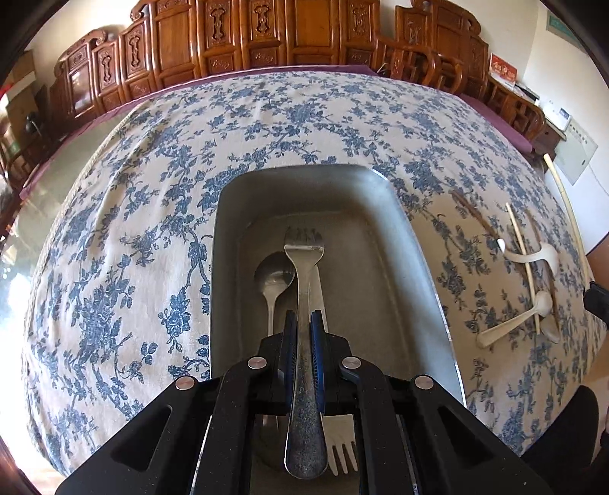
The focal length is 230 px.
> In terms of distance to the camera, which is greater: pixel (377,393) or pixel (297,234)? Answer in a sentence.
Between pixel (377,393) and pixel (297,234), the more distant from the lens is pixel (297,234).
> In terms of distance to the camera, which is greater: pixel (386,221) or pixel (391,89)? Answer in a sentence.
Between pixel (386,221) and pixel (391,89), the more distant from the lens is pixel (391,89).
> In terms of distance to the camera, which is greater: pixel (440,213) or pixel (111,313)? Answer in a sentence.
Between pixel (440,213) and pixel (111,313), the more distant from the lens is pixel (440,213).
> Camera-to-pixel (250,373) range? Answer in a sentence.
The picture puts pixel (250,373) at a depth of 75 millimetres.
